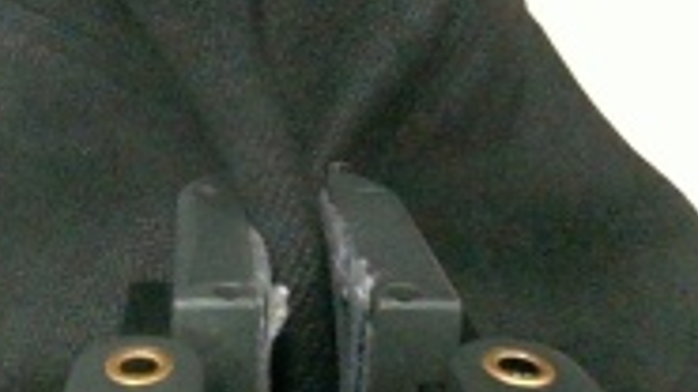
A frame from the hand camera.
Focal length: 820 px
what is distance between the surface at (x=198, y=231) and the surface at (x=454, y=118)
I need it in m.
0.069 meters

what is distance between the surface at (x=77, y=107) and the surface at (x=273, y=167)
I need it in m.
0.044 meters

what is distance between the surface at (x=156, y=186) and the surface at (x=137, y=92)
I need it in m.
0.017 meters

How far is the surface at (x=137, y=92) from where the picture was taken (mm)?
128 millimeters

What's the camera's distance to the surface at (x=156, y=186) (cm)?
12.2 centimeters

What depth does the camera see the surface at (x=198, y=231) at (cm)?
9.2 centimeters

